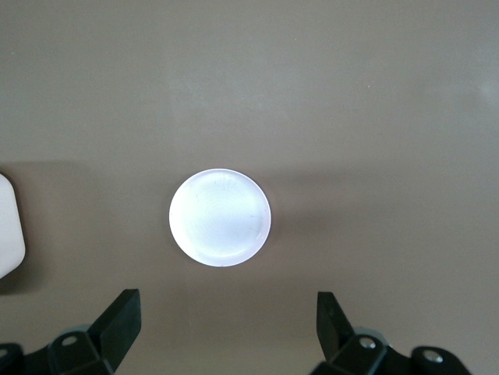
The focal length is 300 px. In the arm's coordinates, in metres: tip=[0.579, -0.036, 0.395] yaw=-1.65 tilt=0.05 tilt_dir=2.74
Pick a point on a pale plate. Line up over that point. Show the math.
Pale plate: pixel (220, 217)
Where the gripper would land: (246, 187)
Offset right in the image: about -0.051 m
Offset up in the image: about -0.056 m
Image right, in the arm's axes = (cos(yaw), sin(yaw)) = (cos(-1.65), sin(-1.65)) = (-0.079, -0.997)
Image up, in the arm's axes = (-sin(yaw), cos(yaw)) = (0.997, -0.079)
Move = offset right * image right + offset up * image up = -0.051 * (-0.079, -0.997) + (-0.056) * (0.997, -0.079) = (-0.052, 0.055) m
Target = tip + move = (0.579, -0.036) + (-0.052, 0.055) = (0.527, 0.019) m
Length of the move = sqrt((-0.052)^2 + 0.055^2) = 0.076 m
Lined up to begin with (within 0.02 m)? 0.076 >= 0.02, so no
